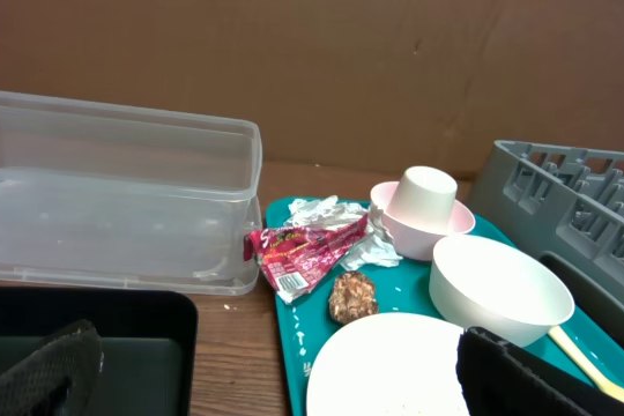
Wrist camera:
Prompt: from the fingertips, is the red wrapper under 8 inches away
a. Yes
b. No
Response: b.

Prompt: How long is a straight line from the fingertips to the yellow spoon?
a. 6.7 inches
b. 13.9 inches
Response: b.

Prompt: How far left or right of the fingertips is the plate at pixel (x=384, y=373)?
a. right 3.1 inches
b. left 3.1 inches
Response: a.

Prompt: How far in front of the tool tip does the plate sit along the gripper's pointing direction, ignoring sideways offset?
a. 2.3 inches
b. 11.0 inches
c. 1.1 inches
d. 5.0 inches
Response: d.

